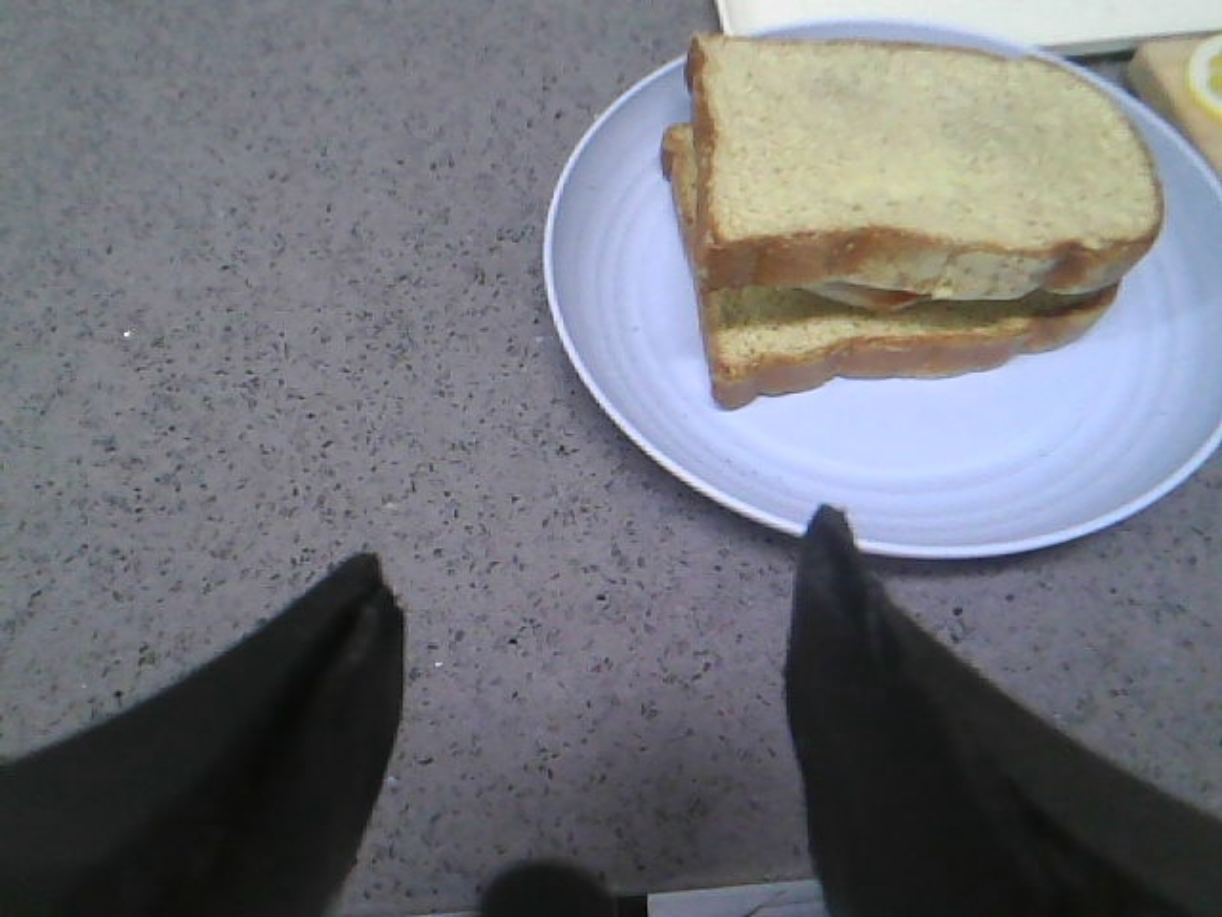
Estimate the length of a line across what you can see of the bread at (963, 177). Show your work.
True size ≈ 14.0 cm
Opposite edges: (696, 166), (1158, 186)
Size in pixels = √((1158 − 696)² + (186 − 166)²) = 462 px
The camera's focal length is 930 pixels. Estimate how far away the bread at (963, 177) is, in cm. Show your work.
Distance from the camera = focal length × true size ÷ size in pixels = 930 × 14.0 ÷ 462 = 28.2 cm
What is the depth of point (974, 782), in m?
0.076
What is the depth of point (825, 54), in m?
0.319
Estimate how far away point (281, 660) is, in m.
0.087
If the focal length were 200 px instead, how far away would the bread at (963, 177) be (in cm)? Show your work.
Distance from the camera = focal length × true size ÷ size in pixels = 200 × 14.0 ÷ 462 = 6.1 cm
